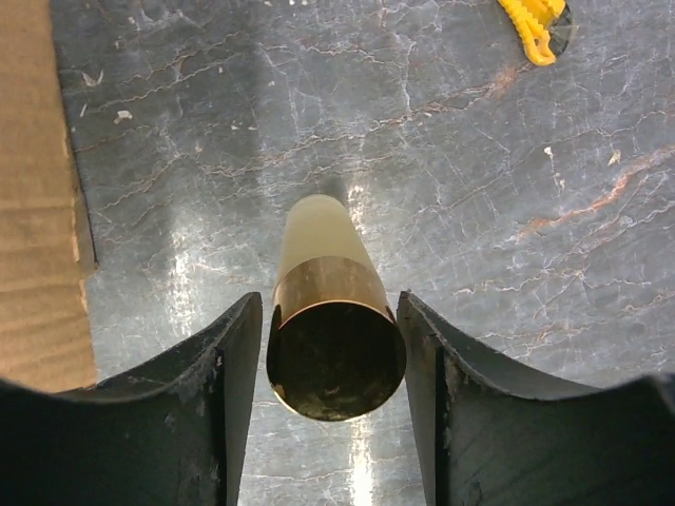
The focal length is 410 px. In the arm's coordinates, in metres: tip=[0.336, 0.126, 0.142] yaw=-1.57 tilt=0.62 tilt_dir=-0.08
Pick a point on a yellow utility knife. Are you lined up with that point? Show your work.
Yellow utility knife: at (542, 21)
Where the gripper would land if it went straight down: (329, 304)
Gap right in the picture ≈ 0.132 m
Gap up in the picture ≈ 0.124 m
Picture right, in the arm's axes = (cos(yaw), sin(yaw)) = (cos(-1.57), sin(-1.57)) = (0.001, -1.000)
Picture up, in the arm's axes = (-sin(yaw), cos(yaw)) = (1.000, 0.001)
Move = gap right * picture right + gap up * picture up = 0.132 * (0.001, -1.000) + 0.124 * (1.000, 0.001) = (0.124, -0.132) m
New position = tip + move = (0.336, 0.126) + (0.124, -0.132) = (0.460, -0.006) m
Distance to move = sqrt(0.124^2 + (-0.132)^2) = 0.181 m
Lined up (within 0.02 m)? 0.181 >= 0.02, so no
